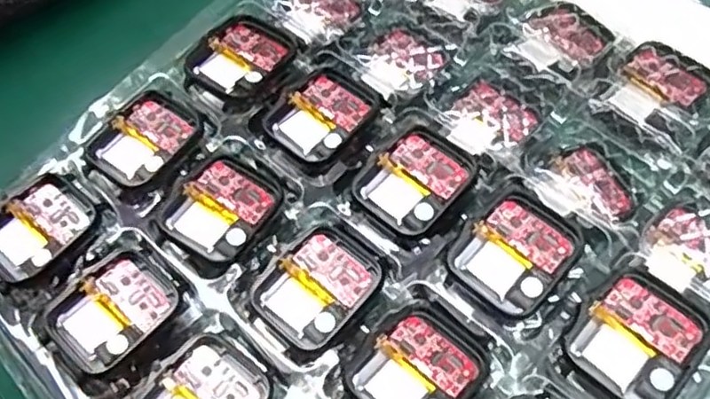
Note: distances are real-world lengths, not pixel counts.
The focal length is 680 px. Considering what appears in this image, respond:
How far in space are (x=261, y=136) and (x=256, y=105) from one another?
0.047ft

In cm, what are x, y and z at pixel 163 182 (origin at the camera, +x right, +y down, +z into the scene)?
(-7.8, -0.7, 27.5)

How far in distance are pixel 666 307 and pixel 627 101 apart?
0.09m

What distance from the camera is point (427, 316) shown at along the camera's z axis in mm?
239

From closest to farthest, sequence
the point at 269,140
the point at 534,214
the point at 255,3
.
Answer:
the point at 534,214
the point at 269,140
the point at 255,3

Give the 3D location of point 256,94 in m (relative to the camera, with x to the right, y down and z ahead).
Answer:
(-0.042, -0.045, 0.288)

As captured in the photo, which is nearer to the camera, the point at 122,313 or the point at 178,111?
the point at 122,313

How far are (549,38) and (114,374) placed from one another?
0.23 m

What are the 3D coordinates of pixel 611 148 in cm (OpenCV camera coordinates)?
(10.2, -2.0, 26.8)

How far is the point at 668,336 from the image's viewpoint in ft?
0.73

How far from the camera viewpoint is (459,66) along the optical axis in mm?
295

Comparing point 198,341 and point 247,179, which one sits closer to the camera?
point 198,341

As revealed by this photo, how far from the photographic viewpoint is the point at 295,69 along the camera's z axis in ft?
0.97

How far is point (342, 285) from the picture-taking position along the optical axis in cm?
24.8

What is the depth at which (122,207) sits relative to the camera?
27.2cm

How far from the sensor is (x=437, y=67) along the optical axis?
29.7 cm

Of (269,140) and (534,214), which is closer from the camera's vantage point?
(534,214)

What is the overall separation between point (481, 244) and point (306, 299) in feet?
0.22

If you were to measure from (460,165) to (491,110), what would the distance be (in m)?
0.03

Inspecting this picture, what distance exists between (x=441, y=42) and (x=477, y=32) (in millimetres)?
17

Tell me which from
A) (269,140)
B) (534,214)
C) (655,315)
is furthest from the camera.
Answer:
(269,140)

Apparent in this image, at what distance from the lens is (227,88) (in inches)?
11.38

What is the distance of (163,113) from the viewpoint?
0.29 meters
